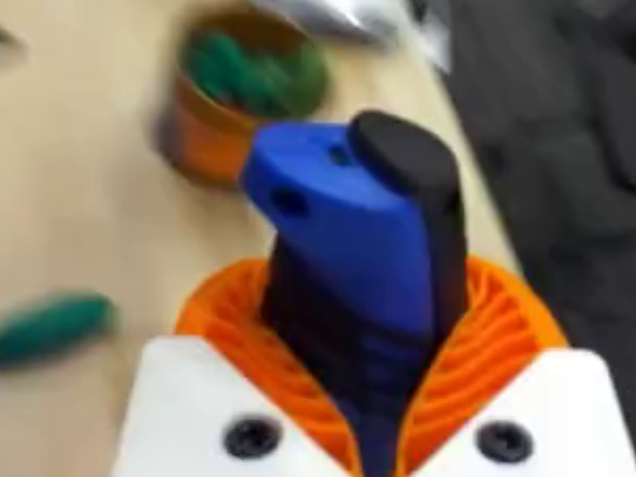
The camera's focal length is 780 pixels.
Query: Who is nearer to the camera, the surface at (554, 204) or the surface at (255, 242)?
Result: surface at (255, 242)
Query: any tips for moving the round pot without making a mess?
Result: keep it upright and move it slowly
Query: How far is the surface at (7, 251) to the spot at (350, 253) (meters)?
Result: 0.46
Query: the surface at (7, 251) vs the surface at (480, 62), which is further away
Result: surface at (480, 62)
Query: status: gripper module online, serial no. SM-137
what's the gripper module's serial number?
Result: The serial number is SM-137.
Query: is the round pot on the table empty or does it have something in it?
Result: It has green items in it.
Query: Check whether the distance from the camera to the spot at (350, 253) is below 0.4m.
Result: Yes.
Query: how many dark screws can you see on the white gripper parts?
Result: two
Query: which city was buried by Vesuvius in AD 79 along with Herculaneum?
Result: Pompeii
